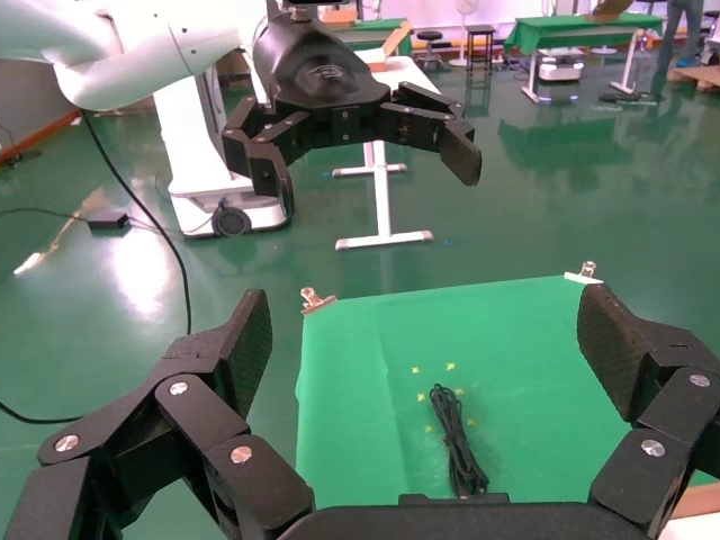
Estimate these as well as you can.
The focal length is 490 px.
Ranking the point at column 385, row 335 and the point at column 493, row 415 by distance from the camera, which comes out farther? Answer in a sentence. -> Between the point at column 385, row 335 and the point at column 493, row 415, the object deeper in the scene is the point at column 385, row 335.
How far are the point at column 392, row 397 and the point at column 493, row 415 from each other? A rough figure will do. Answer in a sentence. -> As the crow flies, the point at column 392, row 397 to the point at column 493, row 415 is 0.15 m.
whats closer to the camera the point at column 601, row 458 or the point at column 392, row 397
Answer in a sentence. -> When the point at column 601, row 458 and the point at column 392, row 397 are compared by distance to the camera, the closer is the point at column 601, row 458.
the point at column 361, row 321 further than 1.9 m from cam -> No
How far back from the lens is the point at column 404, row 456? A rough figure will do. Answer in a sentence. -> From the viewpoint of this photo, the point at column 404, row 456 is 0.66 m away.
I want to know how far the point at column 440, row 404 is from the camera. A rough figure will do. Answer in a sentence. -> From where the picture was taken, the point at column 440, row 404 is about 0.71 m away.
